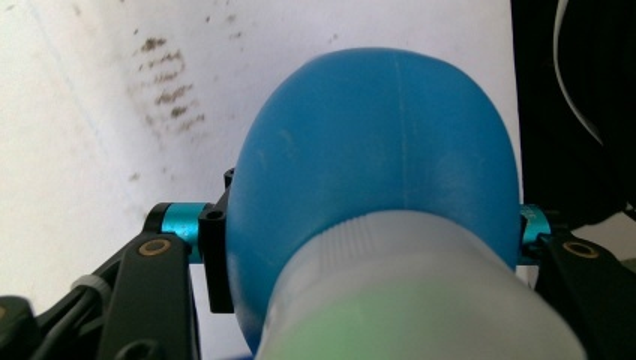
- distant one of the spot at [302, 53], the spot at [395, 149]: the spot at [302, 53]
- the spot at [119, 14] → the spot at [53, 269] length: 202 mm
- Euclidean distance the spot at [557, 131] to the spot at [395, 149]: 358 mm
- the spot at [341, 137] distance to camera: 80 mm
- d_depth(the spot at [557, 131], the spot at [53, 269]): 89 mm
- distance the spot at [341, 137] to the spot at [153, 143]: 196 mm
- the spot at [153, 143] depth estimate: 232 mm
